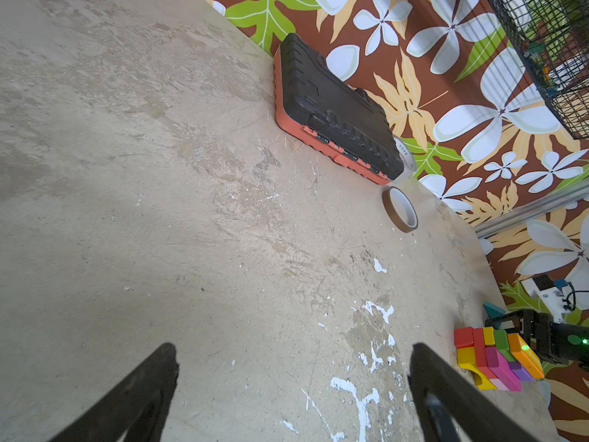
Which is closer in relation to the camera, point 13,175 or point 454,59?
point 13,175

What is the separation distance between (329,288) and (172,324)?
0.574 feet

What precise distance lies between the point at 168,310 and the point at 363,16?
21.03 inches

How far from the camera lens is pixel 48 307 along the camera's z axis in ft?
0.491

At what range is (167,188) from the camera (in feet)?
0.750

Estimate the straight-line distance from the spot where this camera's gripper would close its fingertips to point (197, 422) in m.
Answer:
0.127

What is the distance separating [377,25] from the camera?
456mm

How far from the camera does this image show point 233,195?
271 mm

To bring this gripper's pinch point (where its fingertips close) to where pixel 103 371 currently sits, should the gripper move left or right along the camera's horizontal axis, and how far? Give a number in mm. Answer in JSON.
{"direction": "left", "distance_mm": 117}

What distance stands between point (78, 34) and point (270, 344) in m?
0.335

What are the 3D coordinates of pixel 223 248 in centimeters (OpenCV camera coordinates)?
(-6.8, 2.4, 23.7)

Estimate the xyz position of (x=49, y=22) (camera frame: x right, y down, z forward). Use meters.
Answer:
(-0.228, -0.172, 0.226)

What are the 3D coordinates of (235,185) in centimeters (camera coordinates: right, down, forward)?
(-6.7, -3.8, 27.9)

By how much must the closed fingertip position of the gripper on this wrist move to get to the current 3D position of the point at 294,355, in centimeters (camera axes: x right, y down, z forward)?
(0.1, 6.9, 14.0)

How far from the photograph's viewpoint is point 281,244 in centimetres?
28.4

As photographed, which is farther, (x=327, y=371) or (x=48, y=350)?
(x=327, y=371)

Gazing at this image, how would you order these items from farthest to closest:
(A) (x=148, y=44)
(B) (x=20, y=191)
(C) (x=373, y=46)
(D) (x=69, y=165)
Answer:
(C) (x=373, y=46), (A) (x=148, y=44), (D) (x=69, y=165), (B) (x=20, y=191)

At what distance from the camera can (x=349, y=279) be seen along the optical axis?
1.080 feet

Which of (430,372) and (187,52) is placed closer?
(430,372)

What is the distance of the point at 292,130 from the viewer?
0.376 metres

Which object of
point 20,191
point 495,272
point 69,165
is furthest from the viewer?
point 495,272

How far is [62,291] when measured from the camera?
6.17 inches

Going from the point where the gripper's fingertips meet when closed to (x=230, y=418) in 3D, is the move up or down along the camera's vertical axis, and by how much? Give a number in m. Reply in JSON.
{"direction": "down", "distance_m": 0.085}

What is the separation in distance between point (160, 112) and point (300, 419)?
1.006 ft

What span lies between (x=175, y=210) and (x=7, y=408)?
0.144m

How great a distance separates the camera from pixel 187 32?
34.3cm

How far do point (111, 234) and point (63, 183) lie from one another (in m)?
0.047
